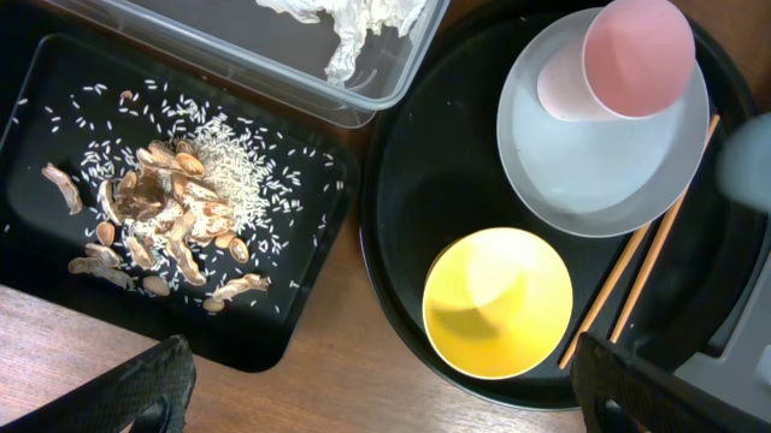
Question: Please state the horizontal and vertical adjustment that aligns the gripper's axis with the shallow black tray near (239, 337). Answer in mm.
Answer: left by 123 mm, down by 160 mm

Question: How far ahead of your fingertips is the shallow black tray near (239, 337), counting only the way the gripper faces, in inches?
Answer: 6.9 in

